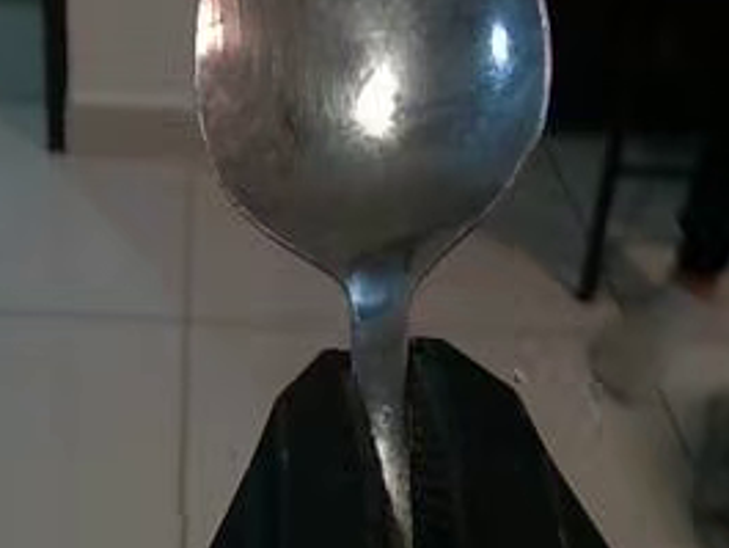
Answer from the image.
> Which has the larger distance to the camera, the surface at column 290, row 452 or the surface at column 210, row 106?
The surface at column 210, row 106 is the more distant one.
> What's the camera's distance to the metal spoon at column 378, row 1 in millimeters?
About 116 millimetres.
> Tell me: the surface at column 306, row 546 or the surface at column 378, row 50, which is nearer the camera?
The surface at column 306, row 546.
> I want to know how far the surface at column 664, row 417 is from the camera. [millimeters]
Estimated at 1273 millimetres.
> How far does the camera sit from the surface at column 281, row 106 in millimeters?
It's 116 millimetres away.
